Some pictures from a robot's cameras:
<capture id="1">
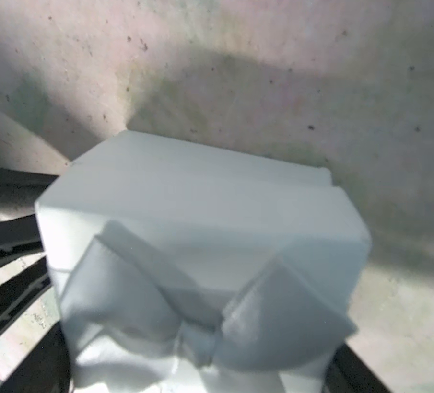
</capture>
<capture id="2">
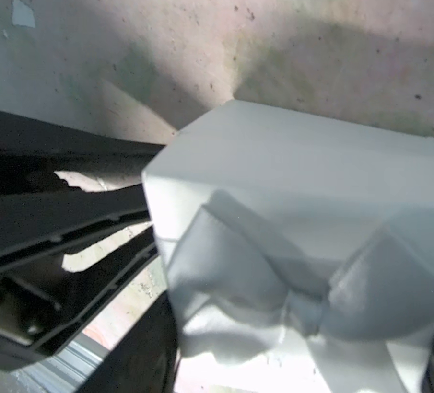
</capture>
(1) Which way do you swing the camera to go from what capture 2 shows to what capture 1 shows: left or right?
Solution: right
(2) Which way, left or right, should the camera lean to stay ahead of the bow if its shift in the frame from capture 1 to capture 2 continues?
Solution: right
